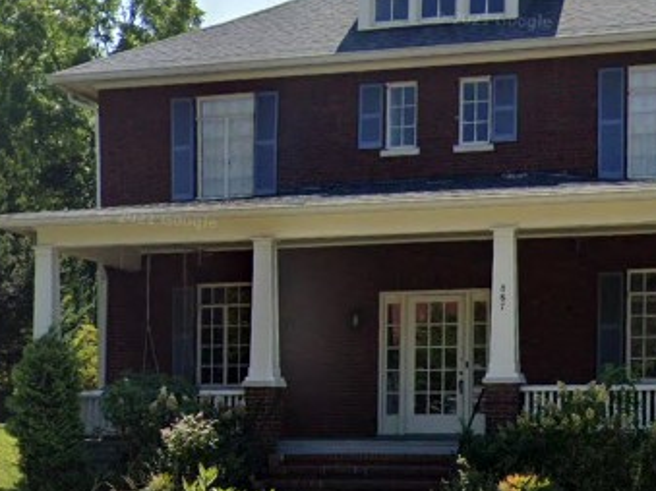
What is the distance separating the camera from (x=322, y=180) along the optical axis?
66.4 feet

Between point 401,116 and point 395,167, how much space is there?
0.79 meters

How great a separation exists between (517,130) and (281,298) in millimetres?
4248

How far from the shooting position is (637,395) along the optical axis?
623 inches

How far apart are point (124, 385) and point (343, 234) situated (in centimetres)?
335

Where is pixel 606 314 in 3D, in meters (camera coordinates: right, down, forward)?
(3.77, 0.93, 18.54)

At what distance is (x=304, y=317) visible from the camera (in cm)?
2027

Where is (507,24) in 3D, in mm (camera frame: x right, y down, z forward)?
(2606, -3215, 19961)

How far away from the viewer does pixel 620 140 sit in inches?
727

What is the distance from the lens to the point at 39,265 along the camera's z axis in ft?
62.6

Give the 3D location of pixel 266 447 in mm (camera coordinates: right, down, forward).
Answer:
(-760, 2505, 17283)

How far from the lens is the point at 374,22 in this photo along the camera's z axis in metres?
21.0

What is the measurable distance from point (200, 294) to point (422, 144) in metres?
4.08

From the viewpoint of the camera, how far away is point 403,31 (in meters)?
20.6

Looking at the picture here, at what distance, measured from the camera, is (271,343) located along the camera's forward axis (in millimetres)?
17836

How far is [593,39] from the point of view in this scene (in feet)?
60.7

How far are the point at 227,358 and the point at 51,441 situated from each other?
12.5ft

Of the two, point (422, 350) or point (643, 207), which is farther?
point (422, 350)

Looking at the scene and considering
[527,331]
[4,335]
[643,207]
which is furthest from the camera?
[4,335]

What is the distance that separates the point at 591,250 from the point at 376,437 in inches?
158

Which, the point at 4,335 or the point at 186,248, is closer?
the point at 186,248

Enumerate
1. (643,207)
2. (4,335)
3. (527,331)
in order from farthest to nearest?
(4,335) → (527,331) → (643,207)

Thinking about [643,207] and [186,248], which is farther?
[186,248]
